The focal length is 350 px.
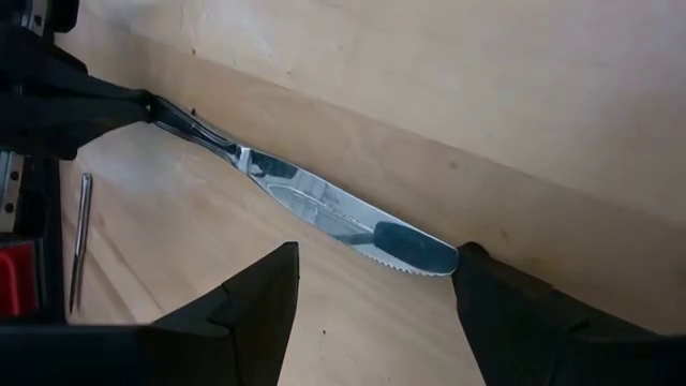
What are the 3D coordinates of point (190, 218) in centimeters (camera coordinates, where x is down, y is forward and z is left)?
(1.4, 21.4, 9.6)

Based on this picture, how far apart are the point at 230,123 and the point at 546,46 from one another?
13.8cm

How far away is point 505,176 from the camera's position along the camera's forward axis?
91mm

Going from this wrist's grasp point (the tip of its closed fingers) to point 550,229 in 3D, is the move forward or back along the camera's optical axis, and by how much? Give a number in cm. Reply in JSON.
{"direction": "back", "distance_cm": 2.4}

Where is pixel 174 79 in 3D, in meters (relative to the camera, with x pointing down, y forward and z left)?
(-0.069, 0.206, 0.102)

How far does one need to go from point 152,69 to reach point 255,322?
21.9 cm

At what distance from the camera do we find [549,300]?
0.224 feet

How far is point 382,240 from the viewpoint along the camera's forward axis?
4.65 inches

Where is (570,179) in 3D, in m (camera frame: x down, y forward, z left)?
(-0.004, 0.081, -0.053)

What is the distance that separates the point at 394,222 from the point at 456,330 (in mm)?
38

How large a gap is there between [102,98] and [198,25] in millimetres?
86

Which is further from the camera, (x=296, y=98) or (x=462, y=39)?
(x=296, y=98)

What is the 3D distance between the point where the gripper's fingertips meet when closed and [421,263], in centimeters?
1.4

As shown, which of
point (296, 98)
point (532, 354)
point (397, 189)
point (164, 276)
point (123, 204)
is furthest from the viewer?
point (123, 204)

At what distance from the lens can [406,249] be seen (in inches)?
4.42

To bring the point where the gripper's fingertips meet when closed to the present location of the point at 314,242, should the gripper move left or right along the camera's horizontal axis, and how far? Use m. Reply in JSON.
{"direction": "left", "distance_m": 0.023}

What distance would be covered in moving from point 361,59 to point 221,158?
99 mm

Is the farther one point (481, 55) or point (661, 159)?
point (481, 55)

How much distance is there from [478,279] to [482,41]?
6.2 centimetres

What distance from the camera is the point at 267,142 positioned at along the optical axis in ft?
0.509

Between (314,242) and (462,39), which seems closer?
(462,39)

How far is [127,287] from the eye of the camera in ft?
1.020

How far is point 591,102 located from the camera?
0.077 metres

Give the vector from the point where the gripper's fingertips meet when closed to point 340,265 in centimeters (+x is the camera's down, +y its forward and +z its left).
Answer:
(0.9, 2.5, 1.2)

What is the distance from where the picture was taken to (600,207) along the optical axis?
3.08 inches

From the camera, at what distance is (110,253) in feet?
1.082

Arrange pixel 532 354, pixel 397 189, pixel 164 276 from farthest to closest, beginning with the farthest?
pixel 164 276
pixel 397 189
pixel 532 354
